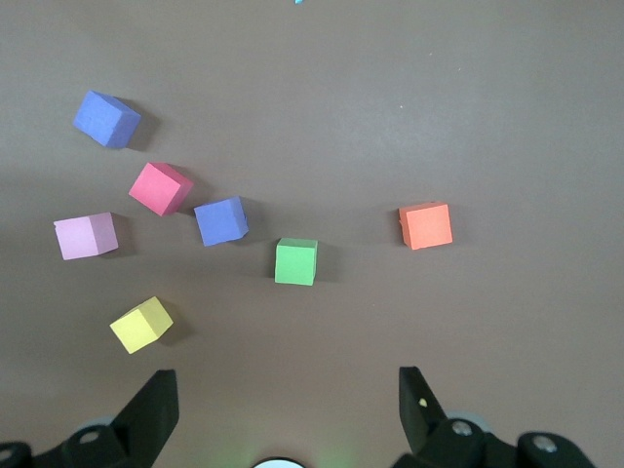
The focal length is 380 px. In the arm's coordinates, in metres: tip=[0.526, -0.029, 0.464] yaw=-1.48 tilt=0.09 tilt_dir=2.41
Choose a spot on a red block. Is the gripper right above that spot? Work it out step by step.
Red block: at (425, 223)
Going straight down, the gripper lands at: (324, 221)
Error right in the picture ≈ 0.151 m
Error up in the picture ≈ 0.003 m
Picture right, in the arm's axes = (cos(yaw), sin(yaw)) = (cos(-1.48), sin(-1.48)) = (0.091, -0.996)
Picture up, in the arm's axes = (-sin(yaw), cos(yaw)) = (0.996, 0.091)
Move = error right * picture right + error up * picture up = 0.151 * (0.091, -0.996) + 0.003 * (0.996, 0.091) = (0.017, -0.150) m
Target = tip + move = (0.526, -0.029) + (0.017, -0.150) = (0.543, -0.179) m
Length of the move = sqrt(0.017^2 + (-0.150)^2) = 0.151 m
Lined up (within 0.02 m)? 0.151 >= 0.02, so no
